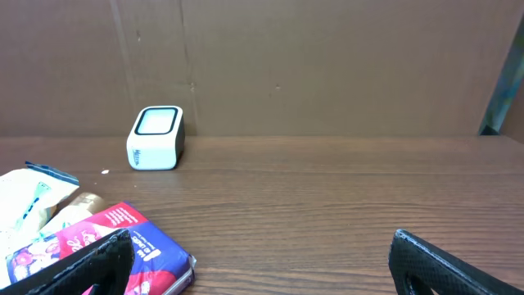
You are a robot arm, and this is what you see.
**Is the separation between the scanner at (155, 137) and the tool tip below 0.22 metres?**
nope

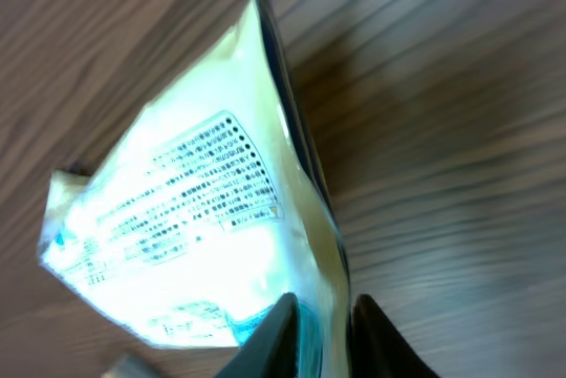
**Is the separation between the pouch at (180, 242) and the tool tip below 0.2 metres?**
yep

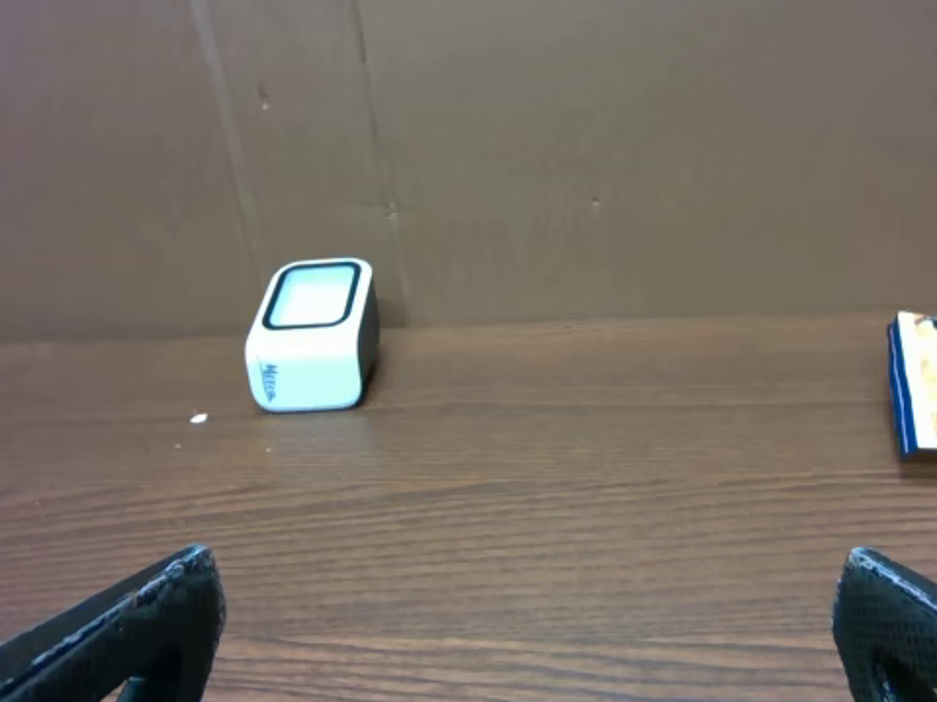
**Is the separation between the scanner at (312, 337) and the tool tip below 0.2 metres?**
nope

